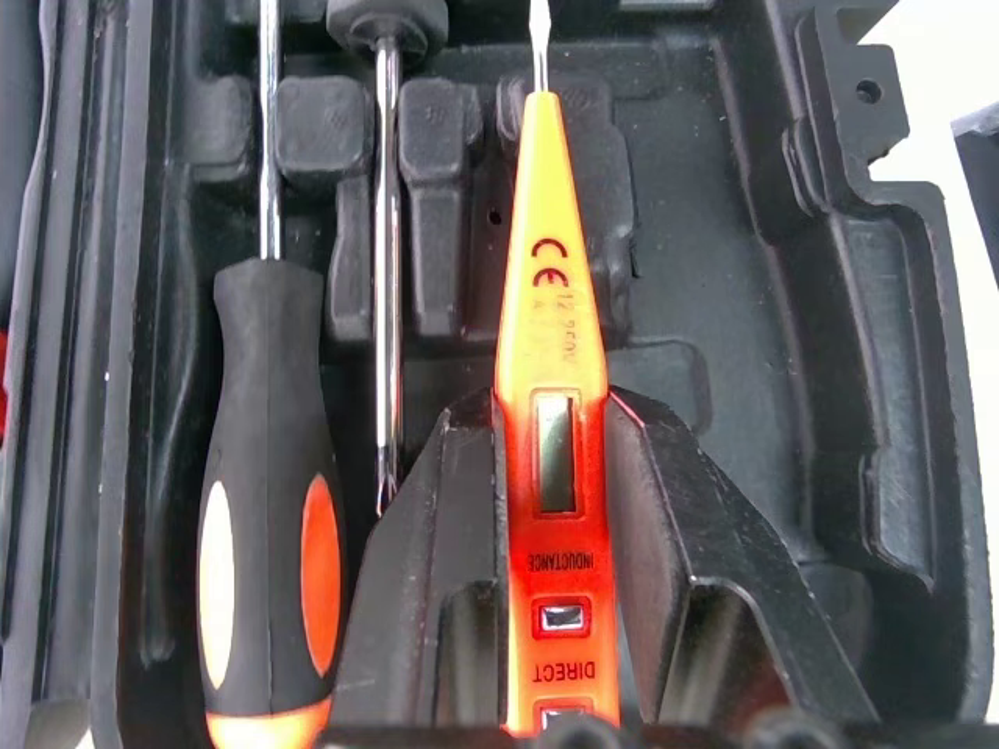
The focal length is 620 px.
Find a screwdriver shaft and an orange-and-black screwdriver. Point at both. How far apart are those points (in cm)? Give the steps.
Screwdriver shaft: pixel (386, 55), depth ≈ 11.9 cm
Orange-and-black screwdriver: pixel (550, 358), depth ≈ 9.2 cm
Gap across the image ≈ 6.7 cm
Depth gap = 11.9 - 9.2 = 2.7 cm
Distance = sqrt(gap across the image^2 + depth gap^2) = sqrt(6.7^2 + 2.7^2) = 7.2 cm
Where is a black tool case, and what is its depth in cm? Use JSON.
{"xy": [775, 284], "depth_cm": 12.6}
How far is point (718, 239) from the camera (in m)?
0.129
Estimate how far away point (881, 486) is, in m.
0.104
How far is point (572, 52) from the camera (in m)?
0.135
